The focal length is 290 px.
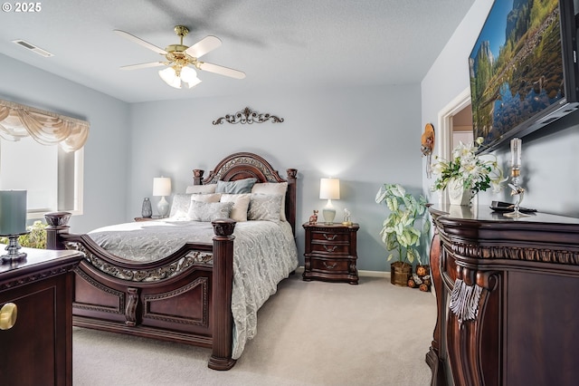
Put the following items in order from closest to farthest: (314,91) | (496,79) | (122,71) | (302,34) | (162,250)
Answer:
(496,79), (162,250), (302,34), (122,71), (314,91)

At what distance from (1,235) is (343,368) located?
197cm

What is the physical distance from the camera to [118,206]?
489cm

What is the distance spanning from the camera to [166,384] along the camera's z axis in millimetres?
1798

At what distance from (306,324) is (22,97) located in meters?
4.07

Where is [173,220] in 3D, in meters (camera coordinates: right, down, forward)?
(-1.42, 0.34, 3.56)

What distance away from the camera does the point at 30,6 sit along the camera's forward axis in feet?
7.75

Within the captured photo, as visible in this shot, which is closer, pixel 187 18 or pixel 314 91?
pixel 187 18

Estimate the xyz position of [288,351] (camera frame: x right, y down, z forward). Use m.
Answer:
(-0.01, 1.18, 2.17)

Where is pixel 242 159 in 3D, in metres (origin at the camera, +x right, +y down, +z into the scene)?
(-0.74, -0.53, 4.50)

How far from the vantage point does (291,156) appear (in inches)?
173

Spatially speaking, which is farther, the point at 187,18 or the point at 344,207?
the point at 344,207

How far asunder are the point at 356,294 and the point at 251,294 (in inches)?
63.5

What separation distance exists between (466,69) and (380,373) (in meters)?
2.43

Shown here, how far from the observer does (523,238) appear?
79cm

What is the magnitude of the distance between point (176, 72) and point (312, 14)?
1308 millimetres

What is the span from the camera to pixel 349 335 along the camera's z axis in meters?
2.41

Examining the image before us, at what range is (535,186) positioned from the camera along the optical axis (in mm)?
1334

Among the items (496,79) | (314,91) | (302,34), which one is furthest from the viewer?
(314,91)

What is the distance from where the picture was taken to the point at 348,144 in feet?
13.8

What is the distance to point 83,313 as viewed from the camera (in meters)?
2.33

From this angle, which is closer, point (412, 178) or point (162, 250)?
point (162, 250)

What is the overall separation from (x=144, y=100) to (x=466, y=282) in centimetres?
535
